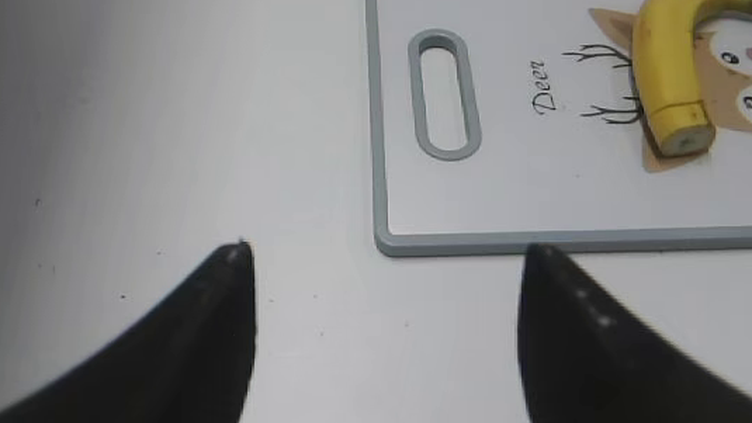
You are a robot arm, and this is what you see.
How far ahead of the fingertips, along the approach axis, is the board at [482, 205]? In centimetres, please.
about 25.4 centimetres
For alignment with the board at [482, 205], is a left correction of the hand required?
no
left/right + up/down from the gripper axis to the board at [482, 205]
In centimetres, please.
5.9 centimetres to the right and 11.9 centimetres down
